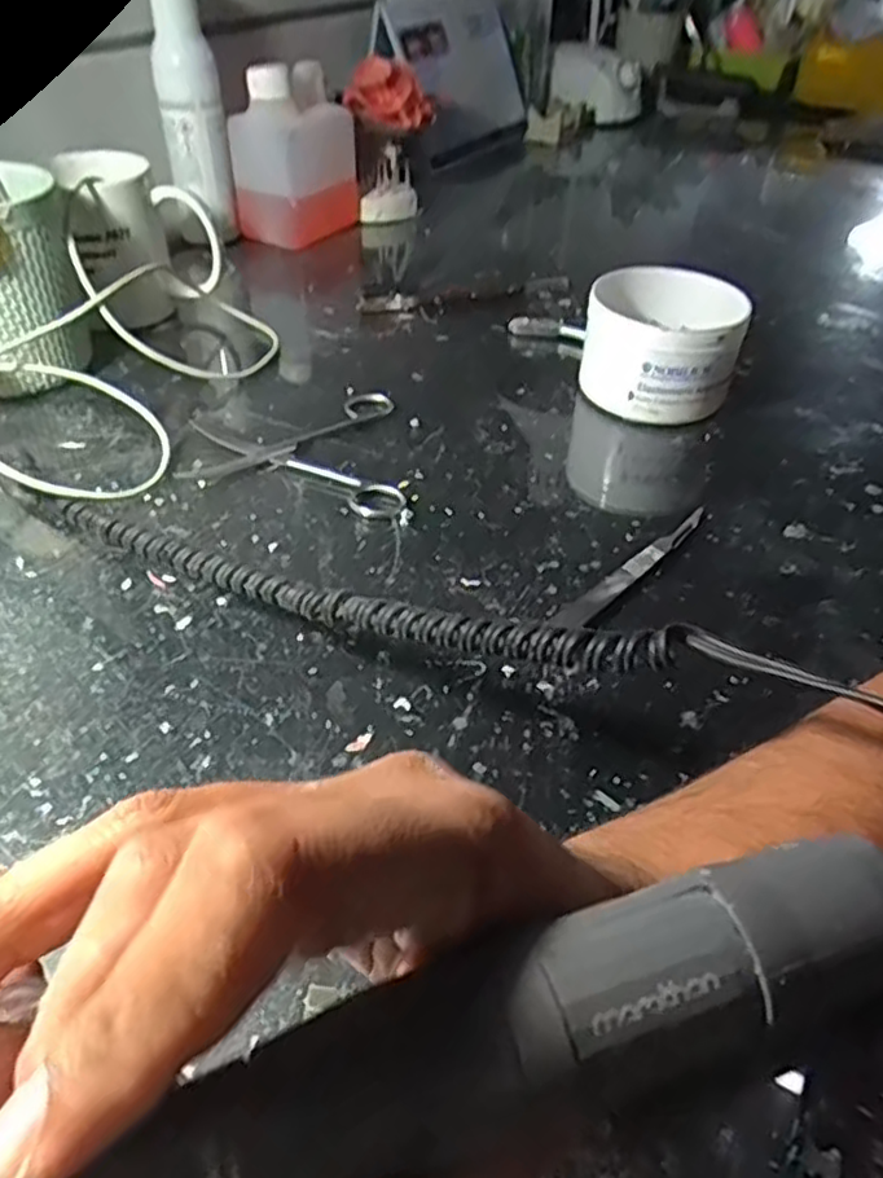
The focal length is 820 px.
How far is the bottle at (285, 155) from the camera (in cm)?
69.8
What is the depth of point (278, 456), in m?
0.451
